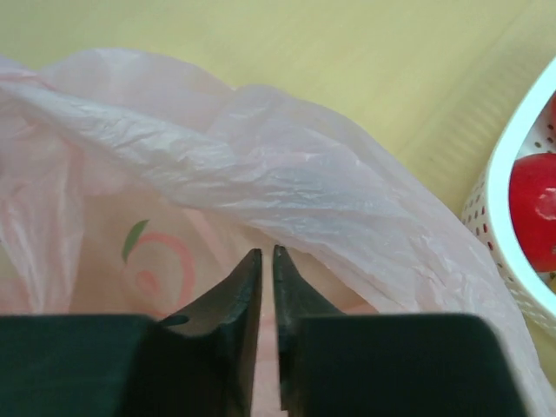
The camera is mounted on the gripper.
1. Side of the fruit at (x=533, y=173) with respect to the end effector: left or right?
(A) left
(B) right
B
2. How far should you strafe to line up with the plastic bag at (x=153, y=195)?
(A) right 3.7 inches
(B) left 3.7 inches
B
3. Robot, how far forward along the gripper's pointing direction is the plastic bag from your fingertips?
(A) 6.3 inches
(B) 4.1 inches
B
